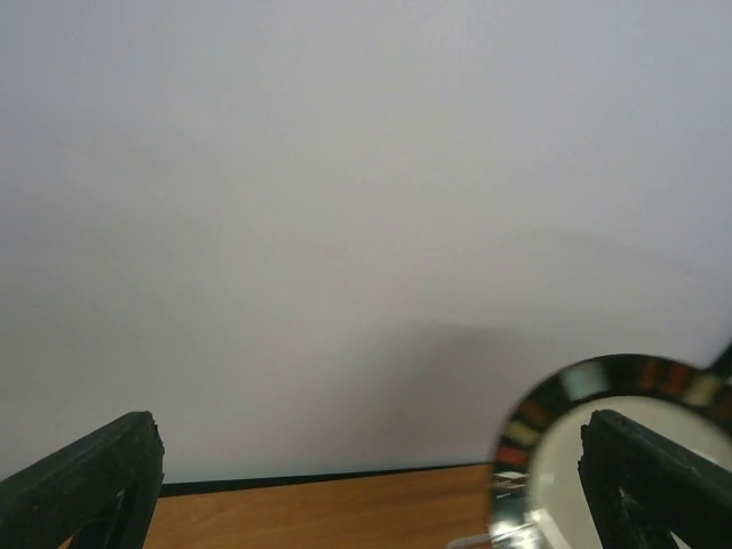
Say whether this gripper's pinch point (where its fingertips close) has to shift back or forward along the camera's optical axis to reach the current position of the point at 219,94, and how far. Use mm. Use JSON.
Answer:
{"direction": "forward", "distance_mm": 232}

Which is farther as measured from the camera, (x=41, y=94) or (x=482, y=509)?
(x=482, y=509)

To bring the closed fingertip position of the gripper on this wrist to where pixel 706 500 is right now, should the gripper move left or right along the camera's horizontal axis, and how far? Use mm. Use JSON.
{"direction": "right", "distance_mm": 45}

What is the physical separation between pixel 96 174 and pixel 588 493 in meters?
0.364

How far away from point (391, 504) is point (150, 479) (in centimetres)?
58.8

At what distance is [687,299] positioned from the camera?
668 millimetres

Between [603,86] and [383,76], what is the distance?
8.76 inches

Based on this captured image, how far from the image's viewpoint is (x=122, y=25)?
0.941 feet

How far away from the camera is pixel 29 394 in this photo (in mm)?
416

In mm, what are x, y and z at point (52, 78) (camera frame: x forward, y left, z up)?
(292, 205, 130)

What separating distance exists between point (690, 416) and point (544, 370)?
0.316 m

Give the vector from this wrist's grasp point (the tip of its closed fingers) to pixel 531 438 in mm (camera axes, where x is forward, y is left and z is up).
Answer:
(261, -134, -95)

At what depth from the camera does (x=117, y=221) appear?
355mm

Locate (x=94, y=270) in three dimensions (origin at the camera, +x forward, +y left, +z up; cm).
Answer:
(37.1, 22.4, 0.4)

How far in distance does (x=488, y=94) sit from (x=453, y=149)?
55mm

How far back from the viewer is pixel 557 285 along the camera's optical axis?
1.834 feet

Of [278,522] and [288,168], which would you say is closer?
[288,168]

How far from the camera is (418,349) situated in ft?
1.787

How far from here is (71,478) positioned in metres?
0.067

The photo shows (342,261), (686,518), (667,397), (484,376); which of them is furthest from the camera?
(484,376)

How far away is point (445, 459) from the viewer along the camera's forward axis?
2.311 ft

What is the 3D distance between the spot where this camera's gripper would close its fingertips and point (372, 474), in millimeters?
610

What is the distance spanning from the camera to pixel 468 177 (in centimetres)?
43.2

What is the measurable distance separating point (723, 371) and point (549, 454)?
0.702 meters

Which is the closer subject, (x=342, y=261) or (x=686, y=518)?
(x=686, y=518)

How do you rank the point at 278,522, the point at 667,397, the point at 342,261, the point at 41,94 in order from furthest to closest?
1. the point at 278,522
2. the point at 342,261
3. the point at 667,397
4. the point at 41,94

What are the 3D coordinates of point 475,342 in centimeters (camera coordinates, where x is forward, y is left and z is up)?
(57.1, -14.4, -8.5)
